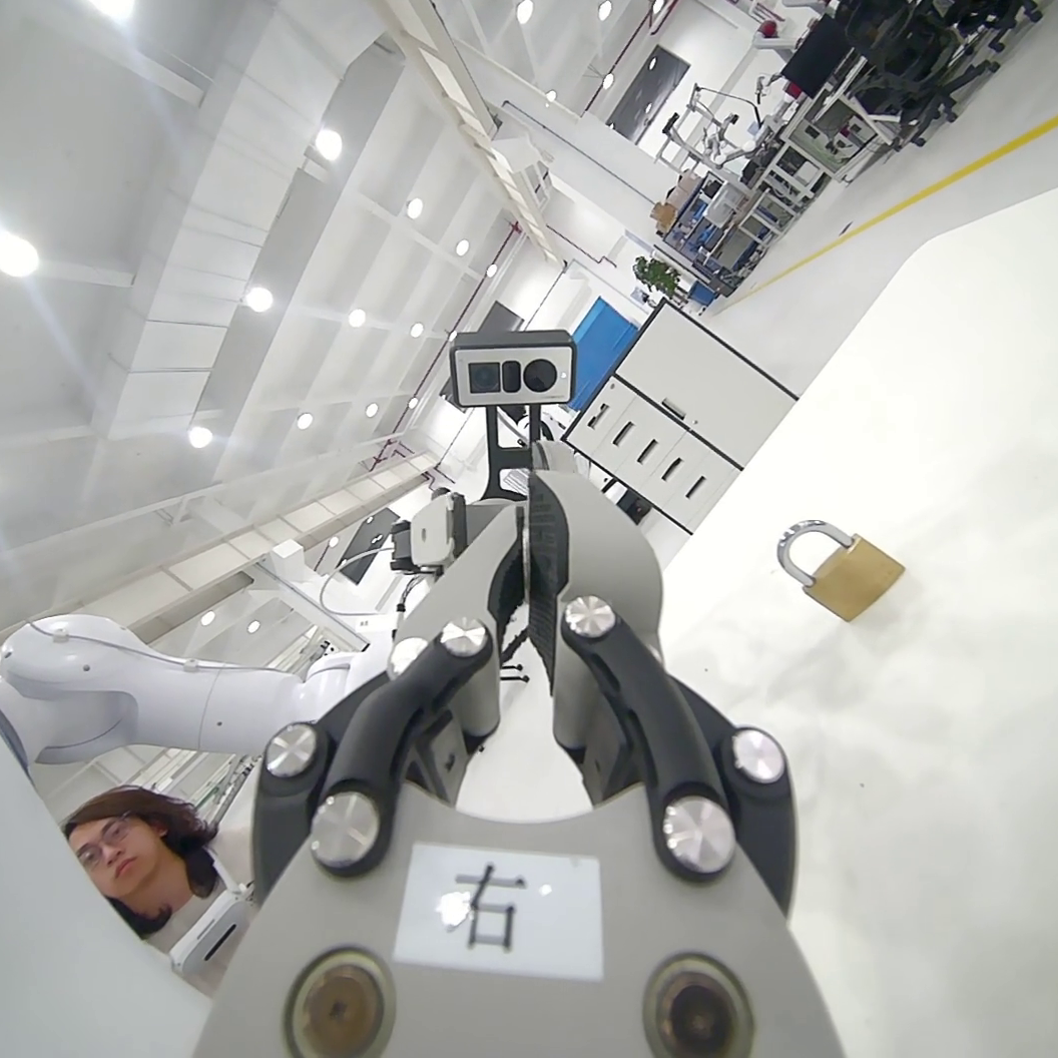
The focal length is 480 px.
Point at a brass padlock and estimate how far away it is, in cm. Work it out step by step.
Pixel: (856, 574)
Edge pixels: (813, 598), (854, 536)
Size in pixels = sqrt((854 - 813)**2 + (598 - 536)**2) = 74 px
True size ~ 4.1 cm
Depth = focal length * true size / size in pixels = 480 * 4.1 / 74 = 26.6 cm
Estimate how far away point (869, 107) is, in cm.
297.3
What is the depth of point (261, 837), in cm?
6.1
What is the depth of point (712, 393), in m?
1.913
